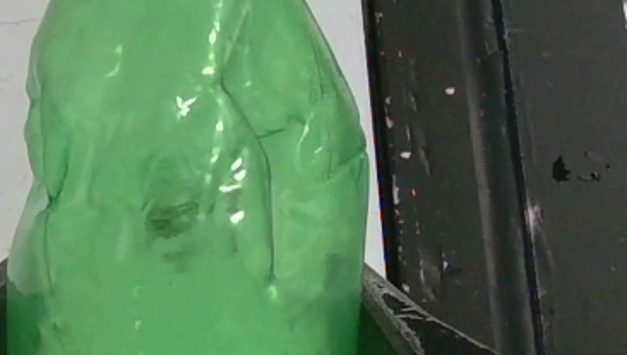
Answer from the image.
(1) Does the surface at (588, 177) or the surface at (52, 103) sit farther from the camera?
Solution: surface at (588, 177)
(2) What's the camera's distance to the surface at (194, 86) in millimetres? Roughly is fine. Leave out the unit.
Solution: 94
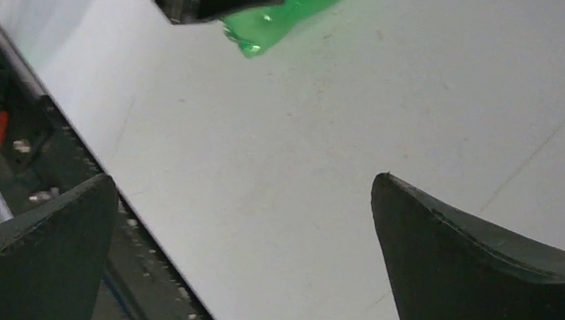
(3) Does the surface at (313, 50) or the surface at (39, 89) sit farther from the camera?
Solution: surface at (39, 89)
(4) What's the camera's distance to the surface at (96, 208) in millimetres? Roughly is fine. Leave out the unit.
Solution: 127
